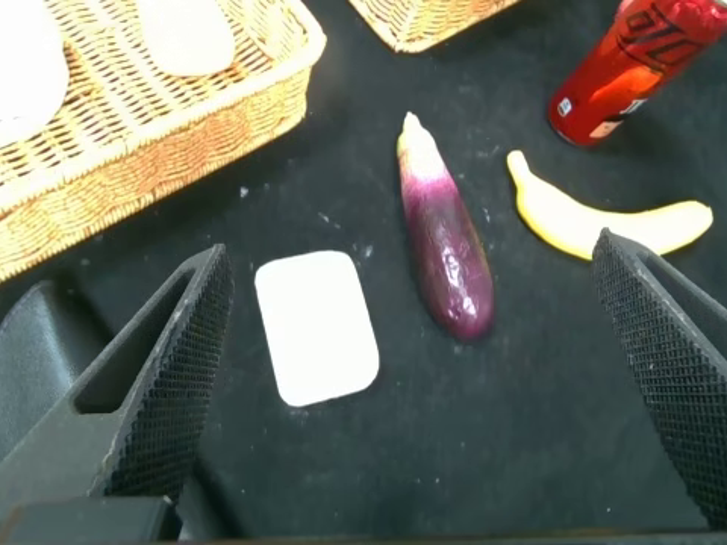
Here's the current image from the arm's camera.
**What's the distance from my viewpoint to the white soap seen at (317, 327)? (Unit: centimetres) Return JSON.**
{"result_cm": 28.2}

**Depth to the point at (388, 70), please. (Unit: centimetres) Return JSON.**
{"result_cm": 39.0}

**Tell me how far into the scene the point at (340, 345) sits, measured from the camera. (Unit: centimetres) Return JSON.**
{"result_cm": 28.1}

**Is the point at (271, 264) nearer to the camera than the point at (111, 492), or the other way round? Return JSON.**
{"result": "point at (111, 492)"}

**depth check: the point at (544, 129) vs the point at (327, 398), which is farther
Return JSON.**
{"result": "point at (544, 129)"}

